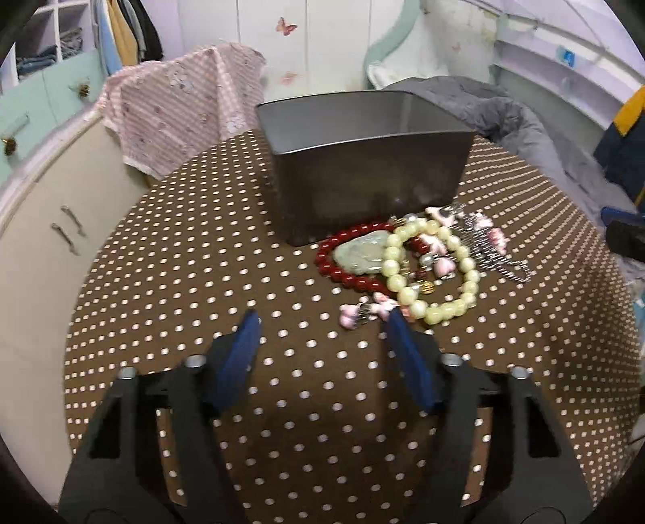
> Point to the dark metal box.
(363,161)
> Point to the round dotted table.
(202,282)
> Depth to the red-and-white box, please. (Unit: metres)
Not found
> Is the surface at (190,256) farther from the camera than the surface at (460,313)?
Yes
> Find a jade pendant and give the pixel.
(359,254)
